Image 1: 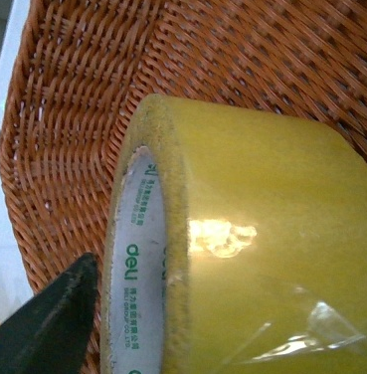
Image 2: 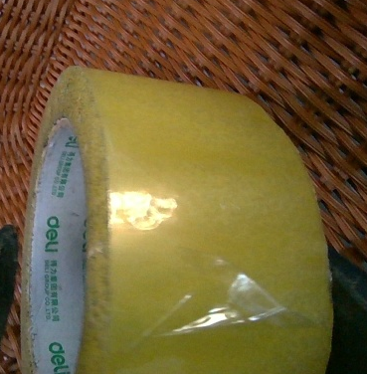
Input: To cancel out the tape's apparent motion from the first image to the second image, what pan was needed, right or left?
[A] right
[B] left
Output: B
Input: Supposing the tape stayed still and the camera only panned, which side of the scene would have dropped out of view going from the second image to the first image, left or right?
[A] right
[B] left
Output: A
